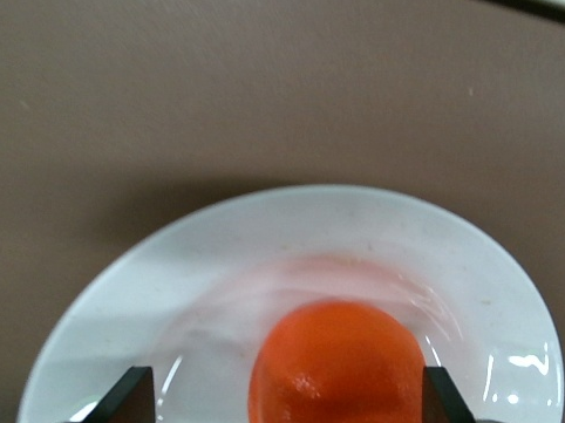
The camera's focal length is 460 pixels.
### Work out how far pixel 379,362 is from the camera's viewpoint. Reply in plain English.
Looking through the camera, pixel 379,362 is about 15.8 cm away.

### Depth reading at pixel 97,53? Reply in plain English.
The image puts pixel 97,53 at a depth of 16.9 cm.

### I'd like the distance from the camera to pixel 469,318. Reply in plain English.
The distance between the camera and pixel 469,318 comes out to 20.5 cm.

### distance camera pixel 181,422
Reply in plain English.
The distance from the camera to pixel 181,422 is 21.0 cm.

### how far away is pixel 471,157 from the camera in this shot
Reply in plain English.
The camera sees pixel 471,157 at a depth of 19.4 cm.

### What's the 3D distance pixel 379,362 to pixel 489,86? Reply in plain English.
Pixel 489,86 lies at a distance from pixel 379,362 of about 12.3 cm.

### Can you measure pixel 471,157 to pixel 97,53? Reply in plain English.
From pixel 471,157 to pixel 97,53 it is 15.6 cm.

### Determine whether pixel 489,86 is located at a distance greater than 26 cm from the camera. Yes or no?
no

